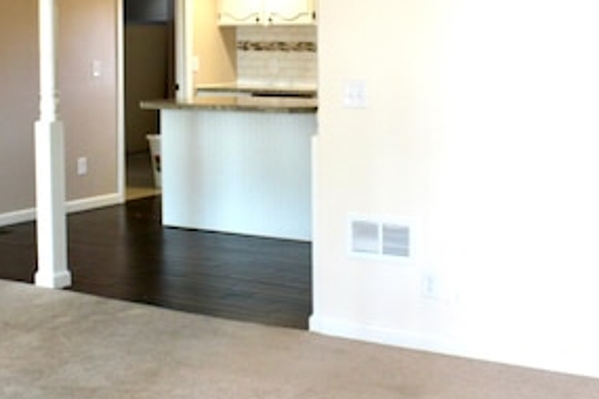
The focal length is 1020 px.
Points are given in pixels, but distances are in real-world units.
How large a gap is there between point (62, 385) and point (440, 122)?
188 cm

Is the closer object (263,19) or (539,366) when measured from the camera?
(539,366)

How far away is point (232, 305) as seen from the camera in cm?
526

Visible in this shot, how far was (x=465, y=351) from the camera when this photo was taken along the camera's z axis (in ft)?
14.4

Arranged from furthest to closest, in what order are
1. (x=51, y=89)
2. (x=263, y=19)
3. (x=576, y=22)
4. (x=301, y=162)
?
(x=263, y=19)
(x=301, y=162)
(x=51, y=89)
(x=576, y=22)

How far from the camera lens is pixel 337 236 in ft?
15.3

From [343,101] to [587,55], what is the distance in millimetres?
1120

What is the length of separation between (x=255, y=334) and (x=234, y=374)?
1.82 feet

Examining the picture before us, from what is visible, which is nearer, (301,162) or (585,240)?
(585,240)

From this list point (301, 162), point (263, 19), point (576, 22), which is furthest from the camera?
point (263, 19)

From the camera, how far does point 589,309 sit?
4.09 metres

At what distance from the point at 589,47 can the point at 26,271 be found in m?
3.63

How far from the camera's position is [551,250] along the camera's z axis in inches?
163

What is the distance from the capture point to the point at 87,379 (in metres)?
4.18

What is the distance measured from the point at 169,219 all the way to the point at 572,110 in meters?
3.96

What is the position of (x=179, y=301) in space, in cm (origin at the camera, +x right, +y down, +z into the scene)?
(-62, 52, 535)

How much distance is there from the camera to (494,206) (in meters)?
4.23

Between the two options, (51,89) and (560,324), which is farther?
(51,89)

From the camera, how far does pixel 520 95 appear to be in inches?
162

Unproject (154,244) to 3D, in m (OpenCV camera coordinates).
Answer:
(-0.95, 0.29, 6.76)

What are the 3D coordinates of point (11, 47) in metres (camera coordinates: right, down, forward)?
(-2.11, -1.12, 7.44)

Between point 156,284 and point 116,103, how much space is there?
2.83 metres

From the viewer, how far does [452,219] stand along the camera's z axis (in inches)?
171
